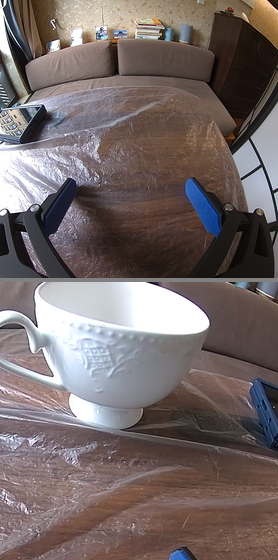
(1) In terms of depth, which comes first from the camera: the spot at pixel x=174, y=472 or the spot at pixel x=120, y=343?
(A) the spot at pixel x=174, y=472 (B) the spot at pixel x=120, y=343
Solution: (B)
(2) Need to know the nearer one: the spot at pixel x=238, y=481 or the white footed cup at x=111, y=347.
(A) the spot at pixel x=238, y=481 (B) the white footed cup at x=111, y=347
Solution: (B)
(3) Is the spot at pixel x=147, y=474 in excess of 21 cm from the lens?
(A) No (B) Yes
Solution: (A)
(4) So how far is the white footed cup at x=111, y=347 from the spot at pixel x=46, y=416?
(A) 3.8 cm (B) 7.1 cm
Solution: (B)
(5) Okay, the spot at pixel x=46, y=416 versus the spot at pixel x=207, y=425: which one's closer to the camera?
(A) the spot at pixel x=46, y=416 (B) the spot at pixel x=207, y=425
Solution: (A)
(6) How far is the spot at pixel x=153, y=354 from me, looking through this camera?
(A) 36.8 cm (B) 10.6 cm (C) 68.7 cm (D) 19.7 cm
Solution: (B)
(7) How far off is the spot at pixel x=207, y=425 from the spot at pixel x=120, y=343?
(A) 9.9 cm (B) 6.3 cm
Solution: (A)
